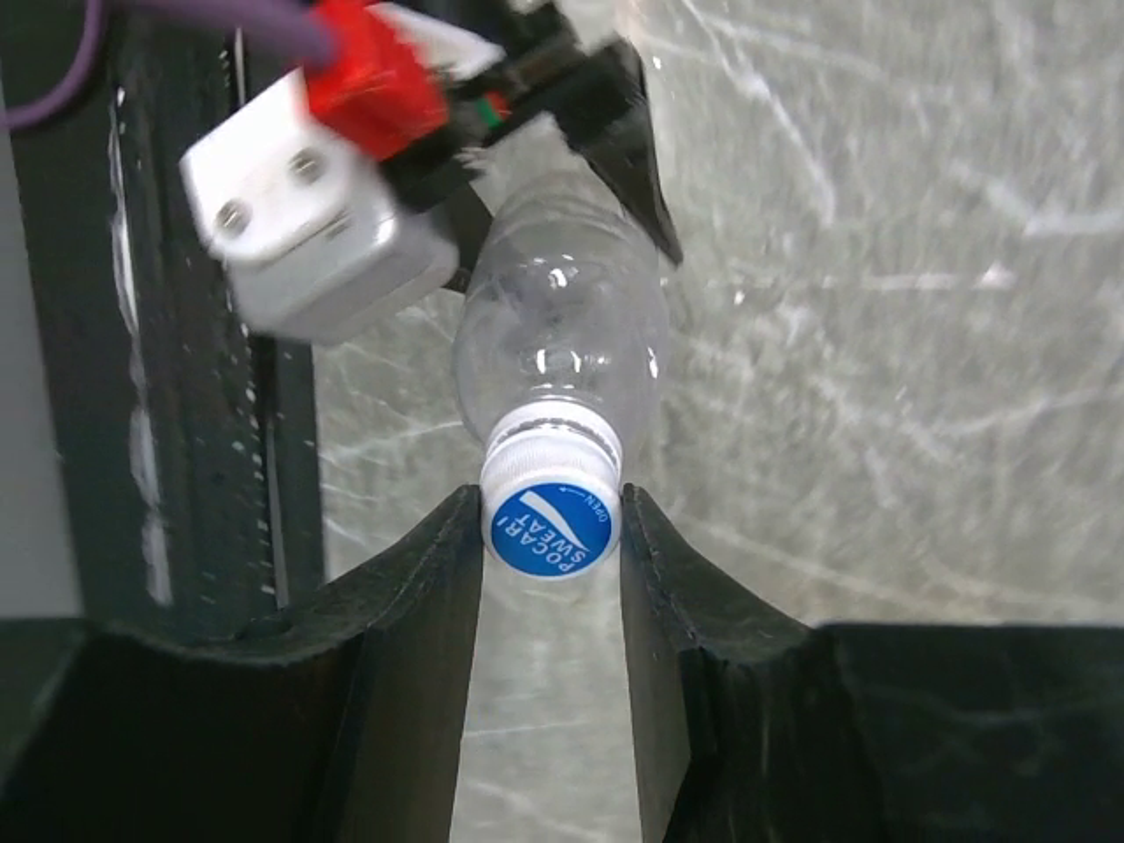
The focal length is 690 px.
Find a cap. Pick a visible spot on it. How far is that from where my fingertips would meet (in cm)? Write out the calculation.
Where the fingertips would meet: at (550, 503), depth ≈ 14.9 cm
Cap: at (552, 464), depth ≈ 13.5 cm
Ahead = object depth - fingertip depth = 13.5 - 14.9 = -1.4 cm
Right of the fingertips ≈ 0.1 cm
Down from the fingertips ≈ -0.9 cm
Straight-line distance = sqrt(ahead^2 + right^2 + down^2) = sqrt((-1.4)^2 + 0.1^2 + (-0.9)^2) = 1.7 cm
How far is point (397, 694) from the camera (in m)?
0.081
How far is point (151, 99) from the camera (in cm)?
37.8
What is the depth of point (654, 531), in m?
0.114
